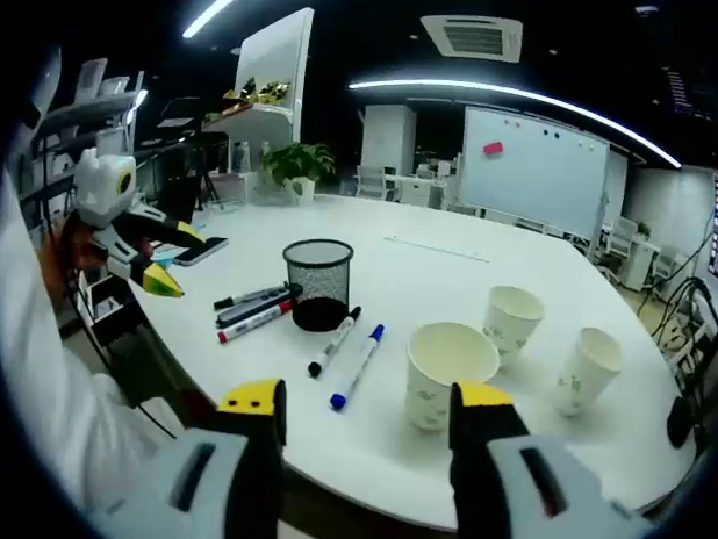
Prompt: What's the depth to pixel (509, 327)? Use inches. Number only.
Response: 8.5

Prompt: Distance between pixel (159, 250) and pixel (235, 317) please
Use inches. Number only.
Response: 19.3

Prompt: What depth does the camera see pixel (443, 258) at? Use inches. Number only.
Response: 22.1

Prompt: From the camera's point of view, is pixel (521, 98) or pixel (159, 250) farther away?
Response: pixel (521, 98)

Prompt: How far does the camera sit from pixel (235, 317)? Use inches. Number only.
Response: 11.9

Prompt: Now find how far pixel (368, 134) is from pixel (509, 327). Use inches. Number only.
Response: 253.1

